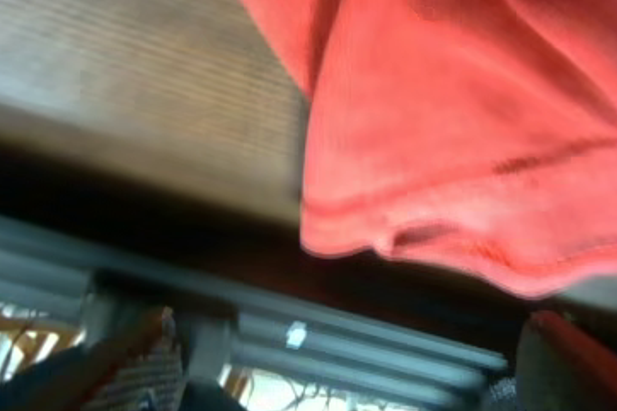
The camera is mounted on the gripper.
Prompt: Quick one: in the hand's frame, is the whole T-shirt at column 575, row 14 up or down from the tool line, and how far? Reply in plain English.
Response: In the gripper's own frame, the vertical correction needed to align with the whole T-shirt at column 575, row 14 is 4.9 centimetres up.

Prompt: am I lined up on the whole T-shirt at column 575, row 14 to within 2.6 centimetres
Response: No.

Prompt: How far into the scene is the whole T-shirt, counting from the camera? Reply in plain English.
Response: The estimated depth of the whole T-shirt from the camera is 10.1 centimetres.

